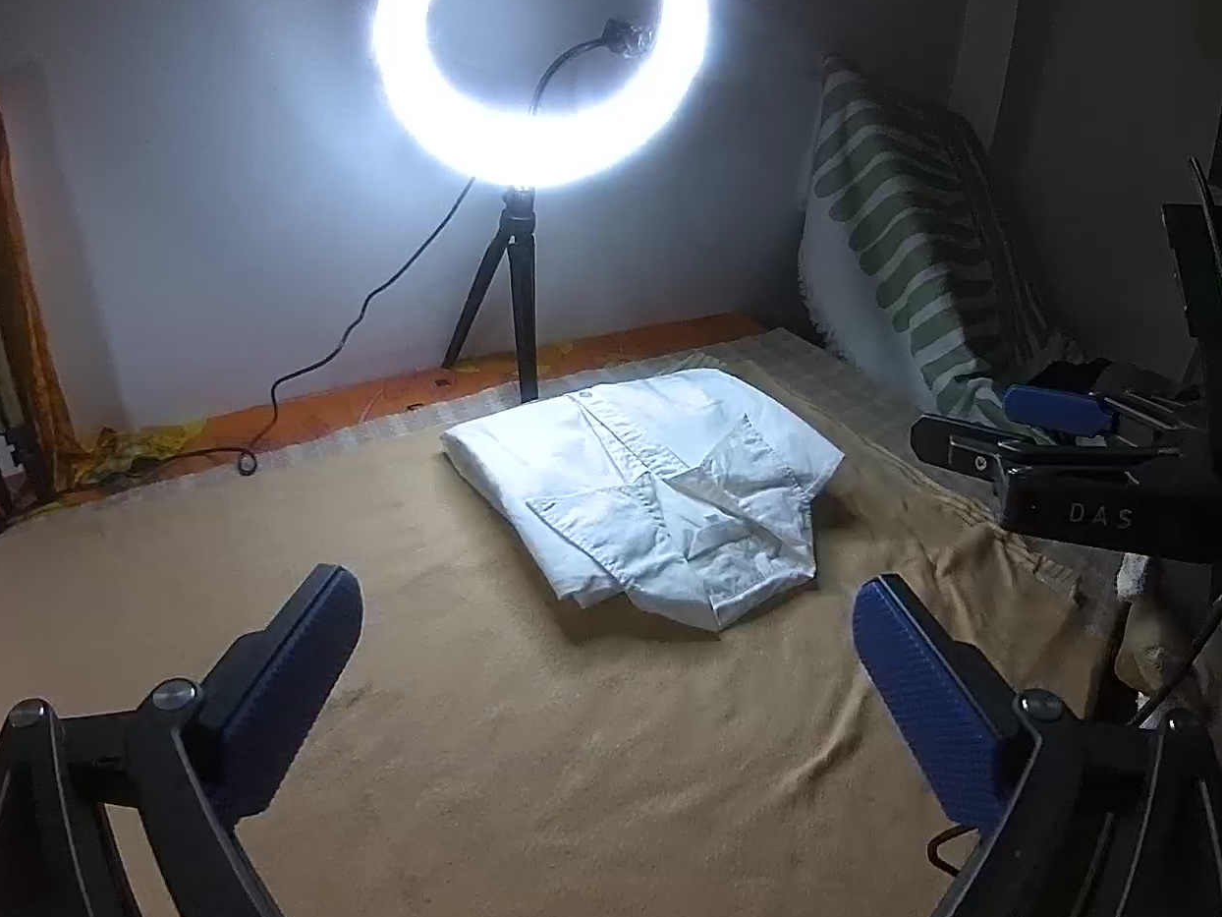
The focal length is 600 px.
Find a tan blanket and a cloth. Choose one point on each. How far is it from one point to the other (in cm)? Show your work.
Tan blanket: at (530, 788), depth ≈ 24.5 cm
Cloth: at (667, 491), depth ≈ 43.2 cm
Difference across the image ≈ 14.6 cm
Depth difference = 43.2 - 24.5 = 18.7 cm
Distance = sqrt(difference across the image^2 + depth difference^2) = sqrt(14.6^2 + 18.7^2) = 23.7 cm
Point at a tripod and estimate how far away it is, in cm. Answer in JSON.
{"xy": [514, 238], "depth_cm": 52.9}
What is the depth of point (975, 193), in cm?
85.7
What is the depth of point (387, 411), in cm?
51.6
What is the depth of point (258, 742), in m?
0.065
